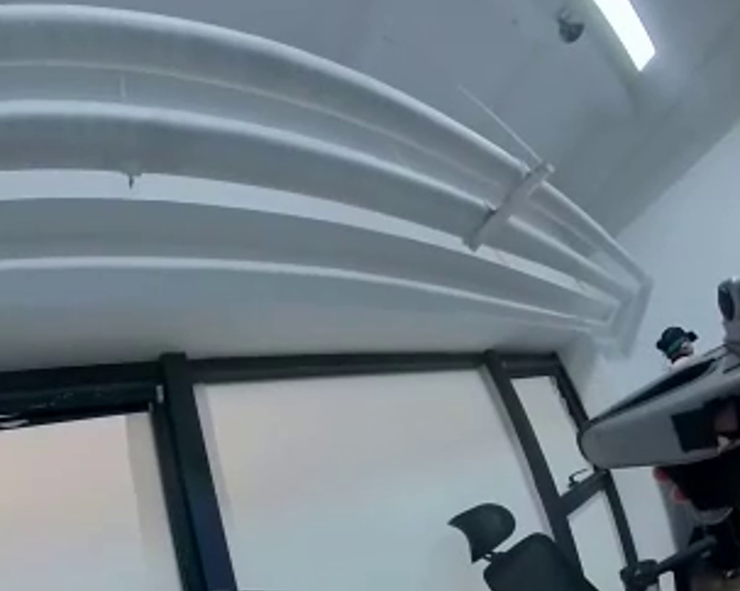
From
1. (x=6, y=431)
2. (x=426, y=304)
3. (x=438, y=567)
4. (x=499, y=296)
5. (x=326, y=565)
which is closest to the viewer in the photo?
(x=6, y=431)

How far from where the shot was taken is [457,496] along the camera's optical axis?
130.7 centimetres

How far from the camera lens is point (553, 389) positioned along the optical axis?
2.348 metres

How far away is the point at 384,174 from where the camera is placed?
1103 millimetres

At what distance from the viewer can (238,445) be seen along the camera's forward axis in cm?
94.4

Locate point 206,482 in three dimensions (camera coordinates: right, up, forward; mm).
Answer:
(-384, -453, 762)

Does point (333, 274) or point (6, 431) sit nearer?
point (6, 431)

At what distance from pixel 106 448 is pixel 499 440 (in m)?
1.653

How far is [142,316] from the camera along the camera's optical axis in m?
0.801

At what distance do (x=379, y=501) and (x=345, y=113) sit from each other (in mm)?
1096

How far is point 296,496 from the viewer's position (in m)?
0.942

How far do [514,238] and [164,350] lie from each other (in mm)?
1432

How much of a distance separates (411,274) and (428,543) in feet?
3.157

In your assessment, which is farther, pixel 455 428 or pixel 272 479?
pixel 455 428

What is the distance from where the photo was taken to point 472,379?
1870mm

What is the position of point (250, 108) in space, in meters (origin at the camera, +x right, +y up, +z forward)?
(-0.229, 0.420, 0.791)

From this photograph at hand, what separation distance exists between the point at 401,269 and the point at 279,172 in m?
0.672

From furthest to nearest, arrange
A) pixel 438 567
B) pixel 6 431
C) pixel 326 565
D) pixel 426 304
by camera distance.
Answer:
1. pixel 426 304
2. pixel 438 567
3. pixel 326 565
4. pixel 6 431

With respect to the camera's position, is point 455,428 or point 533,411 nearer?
point 455,428

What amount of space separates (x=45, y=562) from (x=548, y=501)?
2008 mm

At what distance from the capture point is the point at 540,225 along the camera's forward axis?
1.732 meters

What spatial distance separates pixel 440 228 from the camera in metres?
1.402

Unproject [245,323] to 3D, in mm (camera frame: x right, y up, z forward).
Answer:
(-347, -70, 1026)
